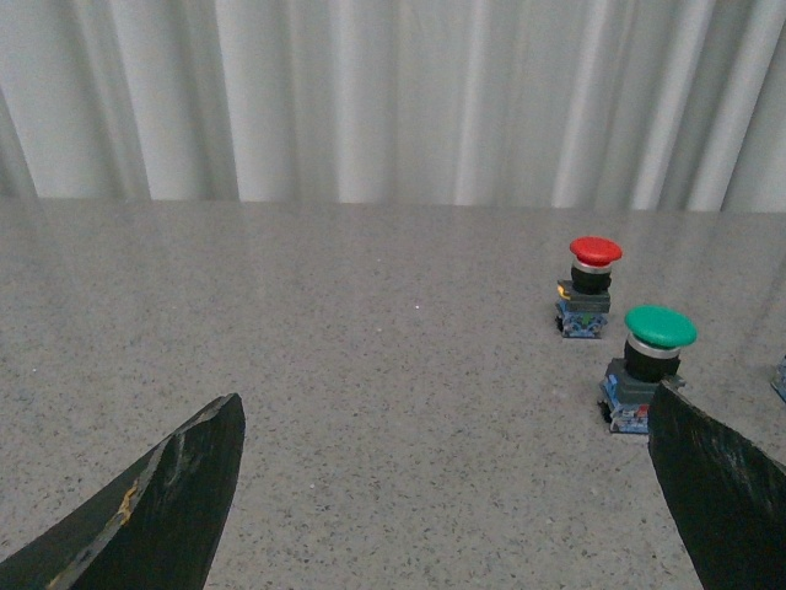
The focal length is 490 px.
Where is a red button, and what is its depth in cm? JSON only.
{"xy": [593, 251], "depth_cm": 36.1}
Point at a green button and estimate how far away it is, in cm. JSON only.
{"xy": [658, 326], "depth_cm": 27.9}
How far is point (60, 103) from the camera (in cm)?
63.1
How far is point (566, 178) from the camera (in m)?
0.66
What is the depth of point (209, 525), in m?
0.08
